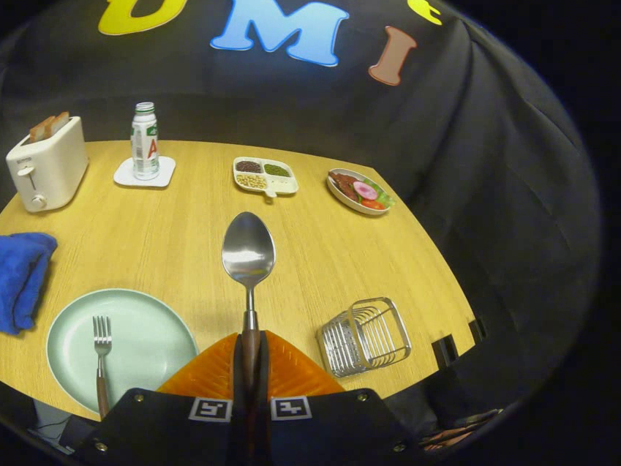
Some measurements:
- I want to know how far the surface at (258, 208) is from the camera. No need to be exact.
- about 49 cm
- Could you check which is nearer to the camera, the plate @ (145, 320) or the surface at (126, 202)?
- the plate @ (145, 320)
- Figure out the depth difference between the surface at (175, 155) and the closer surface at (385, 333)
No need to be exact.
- about 16 cm
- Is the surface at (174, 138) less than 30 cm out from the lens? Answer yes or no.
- no
